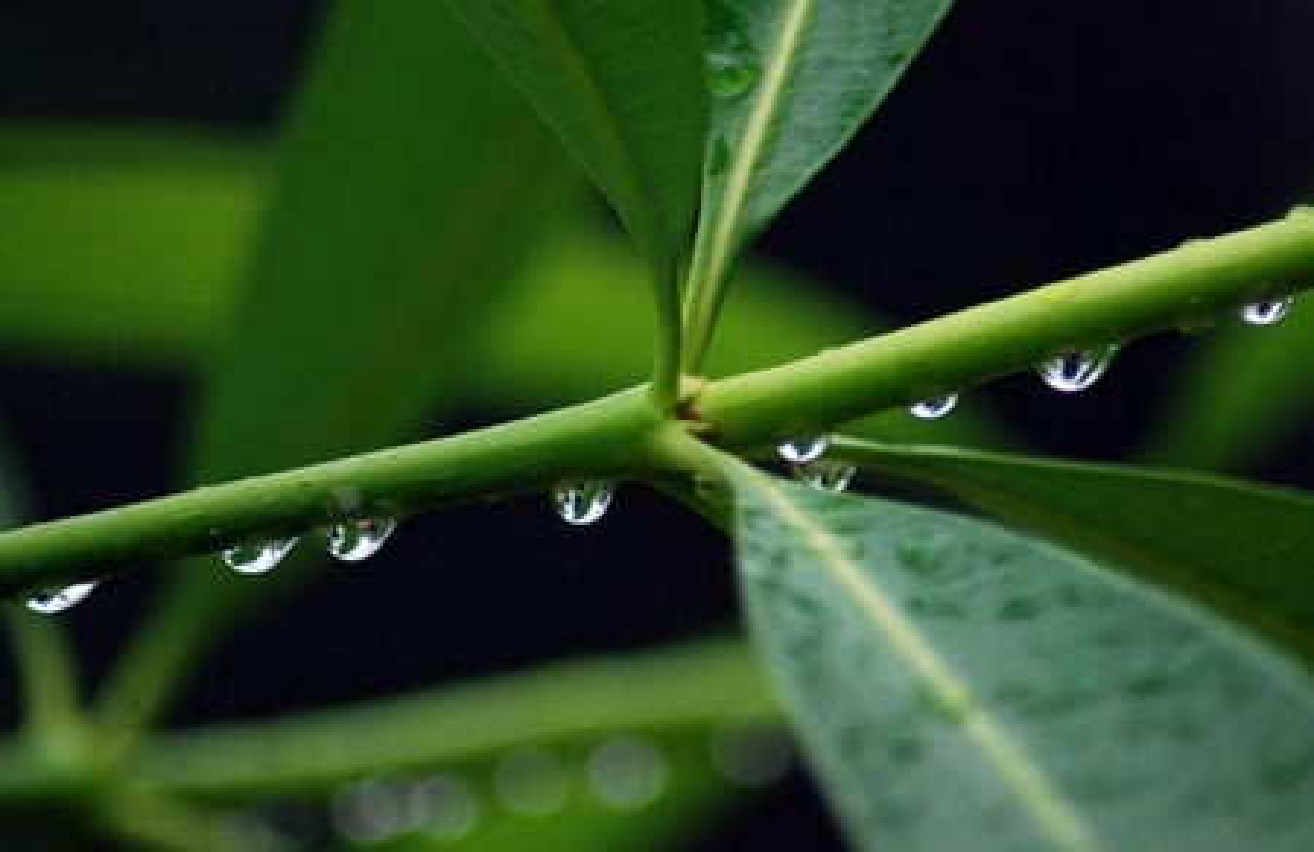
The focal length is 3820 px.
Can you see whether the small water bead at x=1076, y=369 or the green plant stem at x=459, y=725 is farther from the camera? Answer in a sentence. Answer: Between the small water bead at x=1076, y=369 and the green plant stem at x=459, y=725, the greater distance from the camera belongs to the green plant stem.
